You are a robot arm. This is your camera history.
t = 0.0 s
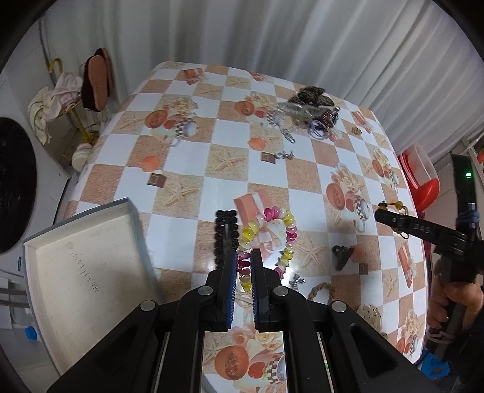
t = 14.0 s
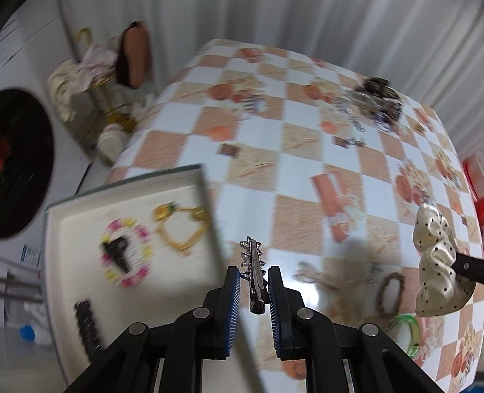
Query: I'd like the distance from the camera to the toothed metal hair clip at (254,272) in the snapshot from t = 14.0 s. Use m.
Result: 0.120
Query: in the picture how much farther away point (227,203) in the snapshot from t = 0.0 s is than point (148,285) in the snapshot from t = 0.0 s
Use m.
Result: 0.070
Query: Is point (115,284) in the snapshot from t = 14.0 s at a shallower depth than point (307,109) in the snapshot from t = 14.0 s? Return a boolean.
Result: true
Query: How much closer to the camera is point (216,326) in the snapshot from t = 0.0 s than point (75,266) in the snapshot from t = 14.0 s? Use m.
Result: 0.112
